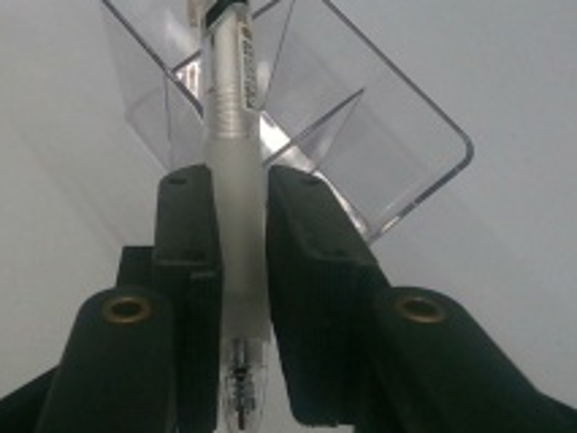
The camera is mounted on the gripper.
Q: How far are the pen at x=226, y=55 and the box at x=388, y=142 from each other?
A: 0.140 meters
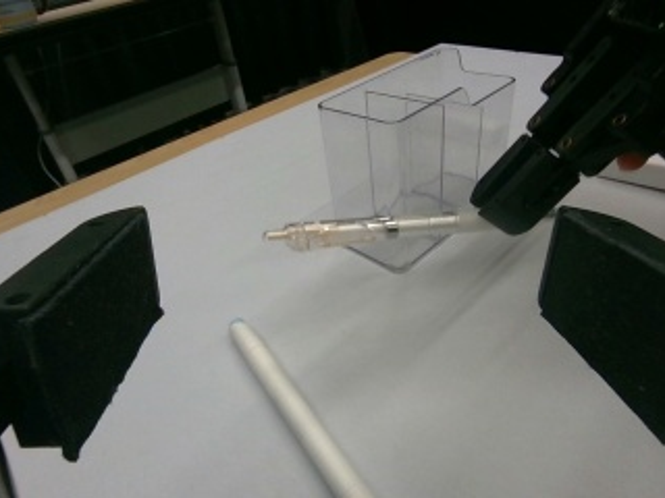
Q: How far are pixel x=397, y=206 and the pen at x=366, y=225 from each other?
A: 0.043 meters
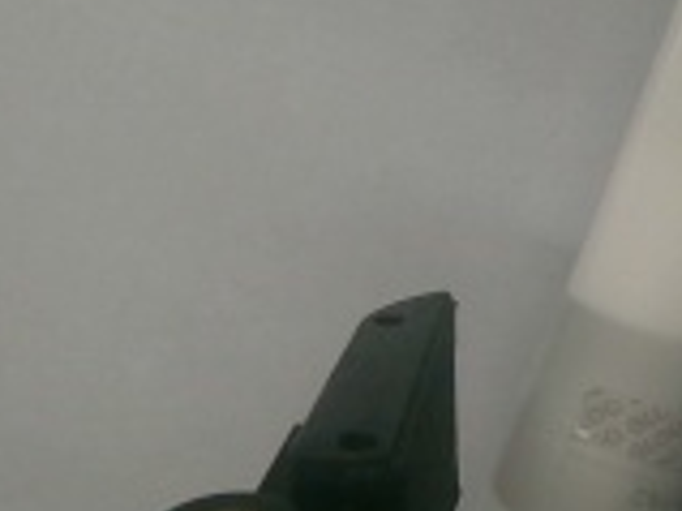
Q: How far are pixel x=6, y=221 and the white tube-shaped marker at x=671, y=328 from each other?
A: 0.115 meters
